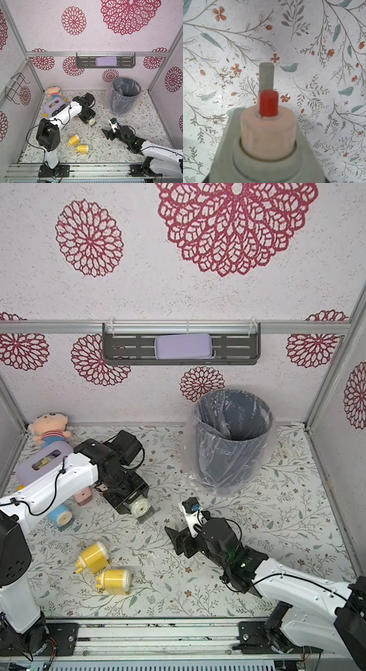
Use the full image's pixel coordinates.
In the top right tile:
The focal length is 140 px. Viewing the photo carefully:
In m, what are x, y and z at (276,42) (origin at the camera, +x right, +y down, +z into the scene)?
(0.001, -0.060, 0.188)

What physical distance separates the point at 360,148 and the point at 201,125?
39.5cm

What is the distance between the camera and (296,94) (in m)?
0.238

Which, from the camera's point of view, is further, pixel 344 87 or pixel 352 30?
pixel 344 87

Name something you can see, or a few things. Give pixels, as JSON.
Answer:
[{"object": "sharpener", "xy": [266, 165]}]

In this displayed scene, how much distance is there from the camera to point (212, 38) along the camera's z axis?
0.164m

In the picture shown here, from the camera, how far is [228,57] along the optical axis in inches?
7.04

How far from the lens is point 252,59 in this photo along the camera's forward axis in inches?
7.44

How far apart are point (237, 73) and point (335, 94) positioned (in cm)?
17.7

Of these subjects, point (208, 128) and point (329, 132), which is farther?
point (329, 132)

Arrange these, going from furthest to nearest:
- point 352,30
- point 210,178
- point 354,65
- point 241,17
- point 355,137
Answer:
point 355,137, point 354,65, point 352,30, point 241,17, point 210,178

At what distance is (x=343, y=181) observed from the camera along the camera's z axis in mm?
472

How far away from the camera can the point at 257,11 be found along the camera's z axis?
0.540ft

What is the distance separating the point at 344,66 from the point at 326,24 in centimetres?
7.7

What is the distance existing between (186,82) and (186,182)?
0.207m

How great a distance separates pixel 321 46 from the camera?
209 mm

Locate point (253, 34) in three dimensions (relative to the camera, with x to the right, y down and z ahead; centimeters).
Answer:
(-2.6, -6.5, 17.5)

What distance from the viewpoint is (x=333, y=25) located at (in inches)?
7.82
